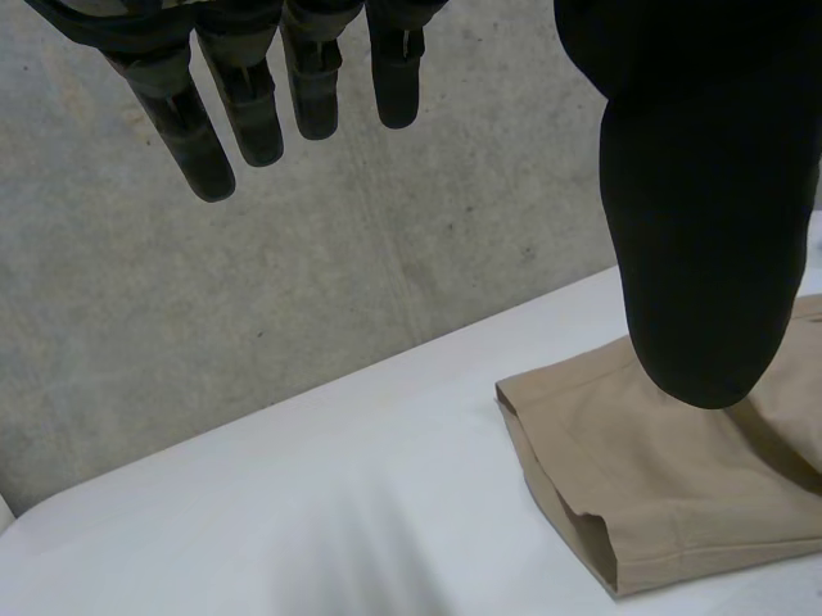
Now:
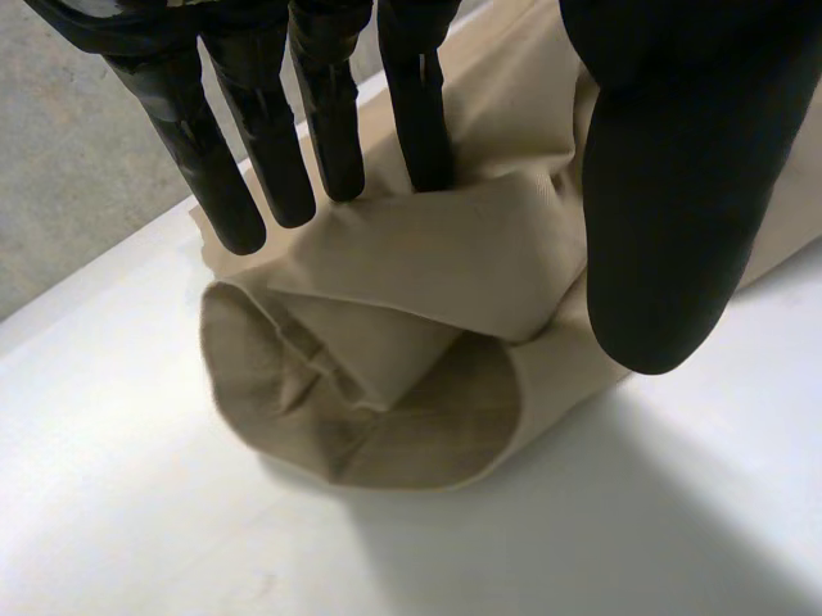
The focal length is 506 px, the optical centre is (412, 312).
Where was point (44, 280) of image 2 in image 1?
[100, 466]
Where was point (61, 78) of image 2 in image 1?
[182, 310]
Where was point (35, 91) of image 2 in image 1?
[159, 317]
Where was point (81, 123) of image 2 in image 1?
[183, 344]
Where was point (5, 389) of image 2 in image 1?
[36, 597]
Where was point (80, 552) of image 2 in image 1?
out of view
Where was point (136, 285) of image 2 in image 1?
[185, 507]
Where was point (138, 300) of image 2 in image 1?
[184, 528]
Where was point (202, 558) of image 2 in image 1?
out of view
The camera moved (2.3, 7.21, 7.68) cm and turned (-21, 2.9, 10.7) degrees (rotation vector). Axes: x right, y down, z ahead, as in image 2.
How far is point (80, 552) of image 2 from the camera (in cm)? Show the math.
Same point in image 1: out of view, so can't triangulate
Estimated depth ≈ 24.1 cm
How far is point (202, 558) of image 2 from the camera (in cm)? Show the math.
Same point in image 1: out of view, so can't triangulate
Estimated depth ≈ 21.3 cm
